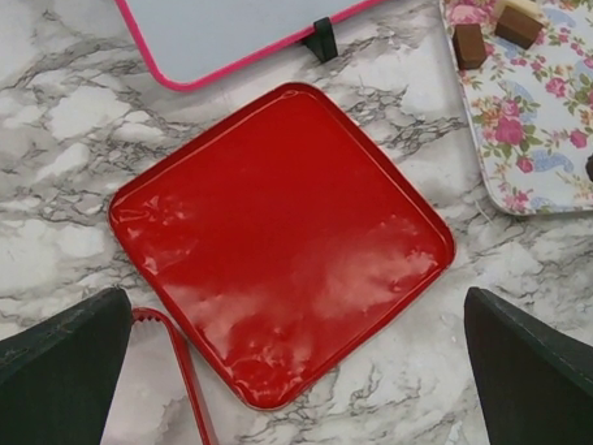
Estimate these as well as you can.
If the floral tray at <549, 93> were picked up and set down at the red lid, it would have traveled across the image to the left.
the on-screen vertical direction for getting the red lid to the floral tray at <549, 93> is up
